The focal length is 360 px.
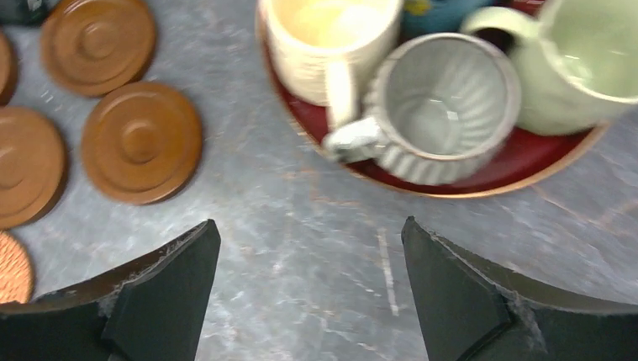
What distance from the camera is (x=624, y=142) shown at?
0.974ft

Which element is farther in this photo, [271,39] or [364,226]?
[364,226]

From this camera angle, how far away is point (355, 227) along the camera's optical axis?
0.980ft

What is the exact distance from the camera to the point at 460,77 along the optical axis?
10.31 inches

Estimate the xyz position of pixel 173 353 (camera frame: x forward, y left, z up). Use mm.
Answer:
(98, 40, -48)

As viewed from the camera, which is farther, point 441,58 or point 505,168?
point 505,168

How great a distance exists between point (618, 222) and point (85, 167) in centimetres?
44.5

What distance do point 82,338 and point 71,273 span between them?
1.003ft

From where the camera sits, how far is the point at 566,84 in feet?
0.701

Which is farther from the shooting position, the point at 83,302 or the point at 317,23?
the point at 317,23

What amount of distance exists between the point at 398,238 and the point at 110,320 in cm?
25.0

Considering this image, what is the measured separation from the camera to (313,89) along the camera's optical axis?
281 mm

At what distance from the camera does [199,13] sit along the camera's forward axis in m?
0.338

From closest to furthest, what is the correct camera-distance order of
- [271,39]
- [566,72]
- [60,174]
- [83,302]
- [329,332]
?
[83,302], [566,72], [271,39], [329,332], [60,174]

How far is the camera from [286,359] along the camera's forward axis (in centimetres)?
28.5

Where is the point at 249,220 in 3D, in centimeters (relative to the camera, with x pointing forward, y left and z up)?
(30.5, 5.9, -3.4)

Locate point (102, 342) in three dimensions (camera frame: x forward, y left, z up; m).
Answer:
(0.066, 0.040, -0.030)

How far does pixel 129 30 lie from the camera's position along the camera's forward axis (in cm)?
33.1

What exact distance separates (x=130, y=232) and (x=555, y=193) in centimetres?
35.5

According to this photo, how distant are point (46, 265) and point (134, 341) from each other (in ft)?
1.008

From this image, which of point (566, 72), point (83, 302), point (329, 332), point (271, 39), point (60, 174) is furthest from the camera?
point (60, 174)

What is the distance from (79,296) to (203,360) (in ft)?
0.831

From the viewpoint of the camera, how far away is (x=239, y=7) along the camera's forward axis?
13.25 inches
